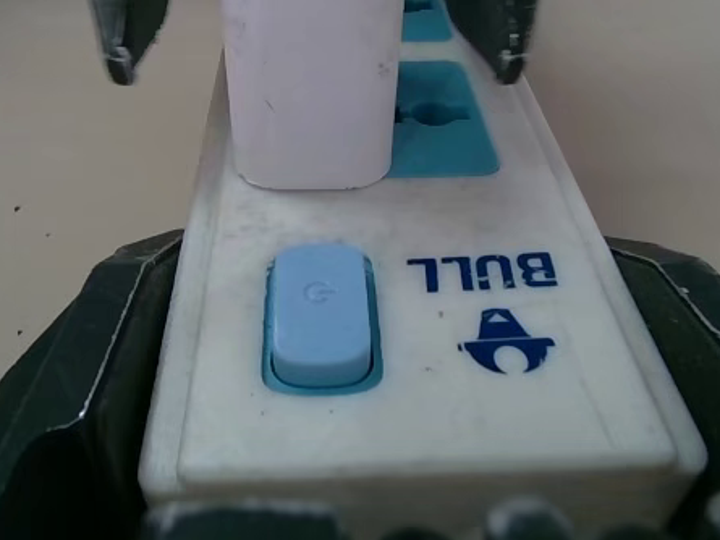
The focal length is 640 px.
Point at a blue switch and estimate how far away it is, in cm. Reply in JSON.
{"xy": [321, 312], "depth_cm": 7.0}
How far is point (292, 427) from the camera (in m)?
0.063
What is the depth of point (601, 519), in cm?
6.5
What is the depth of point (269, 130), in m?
0.083
